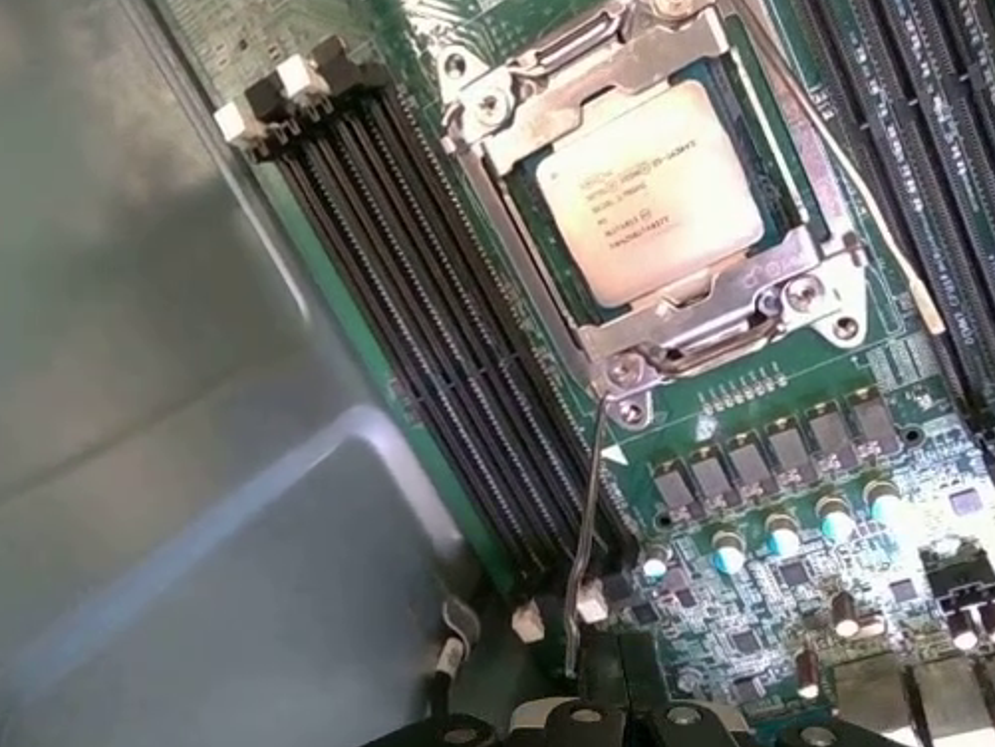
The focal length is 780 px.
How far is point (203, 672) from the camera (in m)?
0.138
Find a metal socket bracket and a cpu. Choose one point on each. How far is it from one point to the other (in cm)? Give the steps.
Metal socket bracket: at (521, 120), depth ≈ 17.6 cm
Cpu: at (648, 193), depth ≈ 17.6 cm
Difference in the image plane ≈ 3.3 cm
Depth difference = 17.6 - 17.6 = 0.0 cm
Distance = √(difference in the image plane² + depth difference²) = √(3.3² + 0.0²) = 3.3 cm
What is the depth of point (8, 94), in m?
0.149
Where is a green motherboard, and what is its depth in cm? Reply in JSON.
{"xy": [860, 428], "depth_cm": 18.9}
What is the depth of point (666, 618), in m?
0.226
